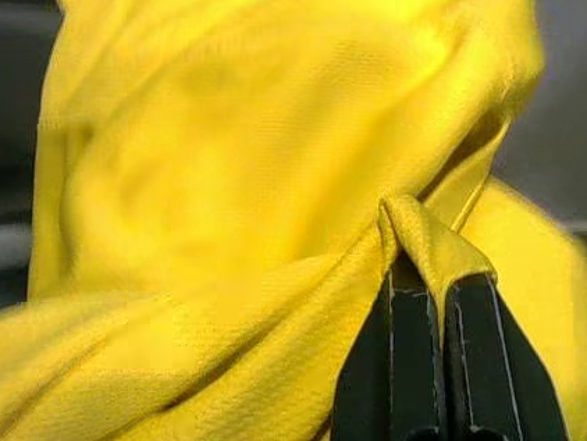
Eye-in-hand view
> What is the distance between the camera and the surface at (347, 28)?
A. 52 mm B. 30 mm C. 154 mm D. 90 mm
C
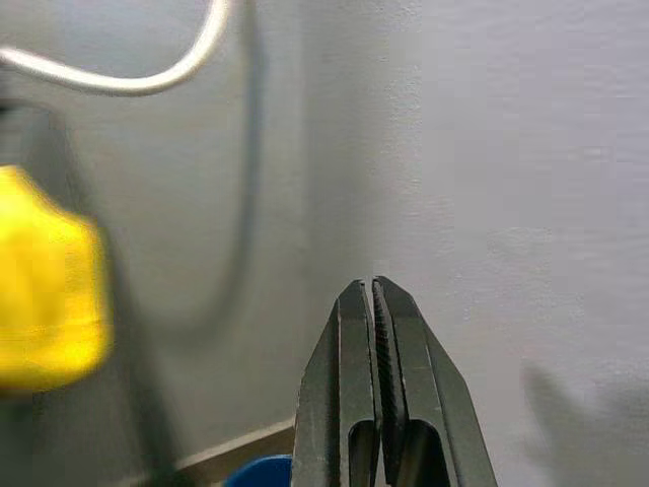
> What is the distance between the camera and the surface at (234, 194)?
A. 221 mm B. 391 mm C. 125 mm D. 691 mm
D
